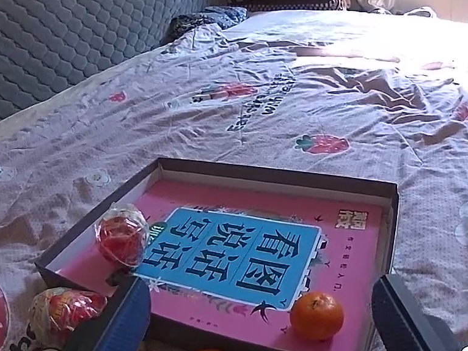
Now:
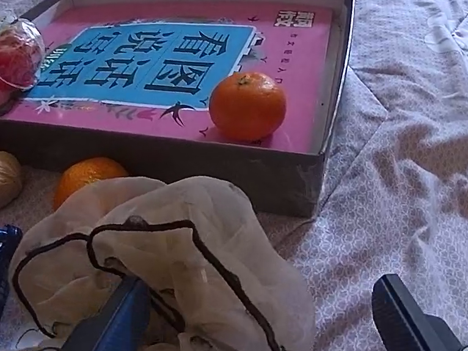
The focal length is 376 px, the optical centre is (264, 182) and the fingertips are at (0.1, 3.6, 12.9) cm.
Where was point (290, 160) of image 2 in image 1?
out of view
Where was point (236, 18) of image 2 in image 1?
[305, 217]
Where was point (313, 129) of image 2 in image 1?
[361, 333]
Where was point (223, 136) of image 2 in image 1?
[298, 338]
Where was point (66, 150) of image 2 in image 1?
[180, 332]
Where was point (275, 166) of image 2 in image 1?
out of view
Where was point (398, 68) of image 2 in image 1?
[429, 267]
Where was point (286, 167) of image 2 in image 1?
out of view
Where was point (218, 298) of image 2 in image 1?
out of view
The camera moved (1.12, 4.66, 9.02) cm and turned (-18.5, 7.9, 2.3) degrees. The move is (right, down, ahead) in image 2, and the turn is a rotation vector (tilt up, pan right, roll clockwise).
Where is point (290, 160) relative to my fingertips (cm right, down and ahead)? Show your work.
In image 1: out of view, so can't triangulate
Depth: about 14.5 cm
Right of the camera = (x - centre x) * depth / focal length = (290 - 264) * 14.5 / 376 = 1.0 cm
Down from the camera = (y - centre y) * depth / focal length = (160 - 182) * 14.5 / 376 = -0.8 cm
Offset = (right, down, depth) - fingertips = (1.0, -0.8, 14.5) - (0.1, 3.6, 12.9) = (0.9, -4.4, 1.6) cm
Would the fingertips close on that exact spot? no
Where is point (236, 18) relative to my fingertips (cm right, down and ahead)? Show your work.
In image 1: (305, 217)
Lens distortion: too large to triangulate
Depth: about 29.4 cm
Right of the camera: about -2.3 cm
Down from the camera: about -13.7 cm
Offset = (right, down, depth) - fingertips = (-2.3, -13.7, 29.4) - (0.1, 3.6, 12.9) = (-2.4, -17.3, 16.5) cm
Would the fingertips close on that exact spot? no
